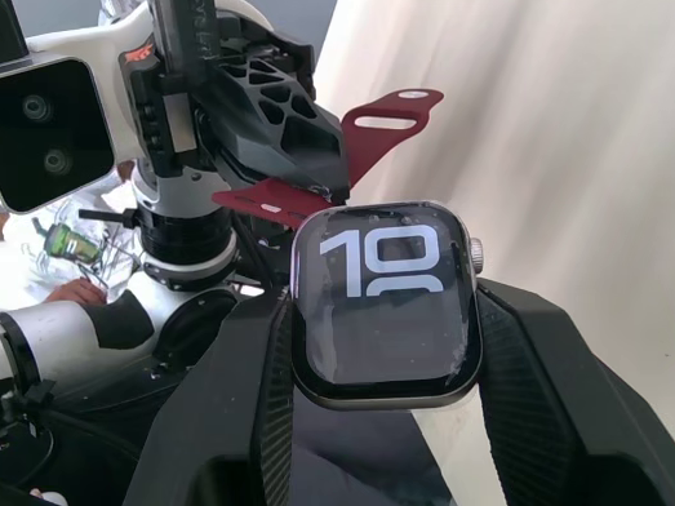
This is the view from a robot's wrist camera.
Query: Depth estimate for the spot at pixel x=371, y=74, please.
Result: About 44.2 centimetres.
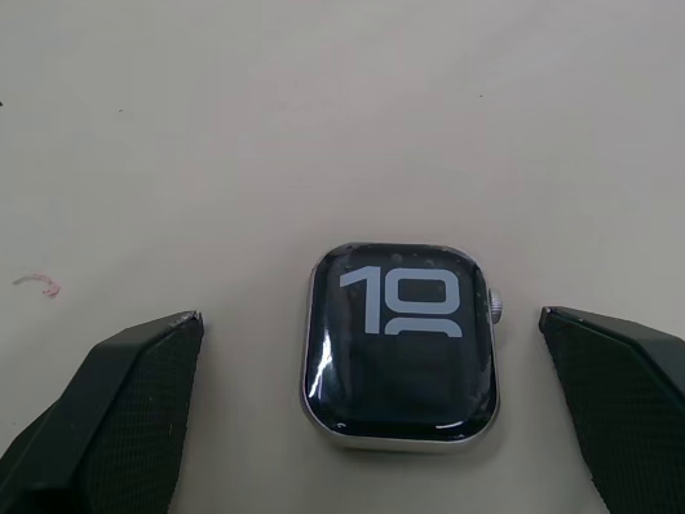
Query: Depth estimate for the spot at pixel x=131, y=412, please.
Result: About 6.6 centimetres.
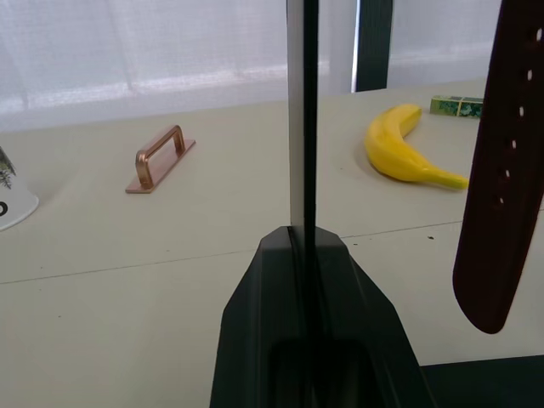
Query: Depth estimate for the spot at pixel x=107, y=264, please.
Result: About 24.0 centimetres.
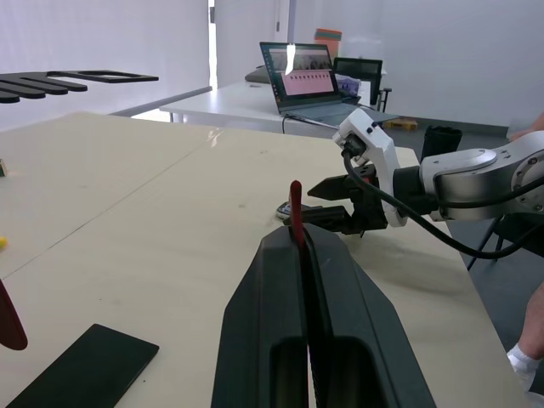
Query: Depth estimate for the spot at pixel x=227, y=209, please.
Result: About 41.0 centimetres.
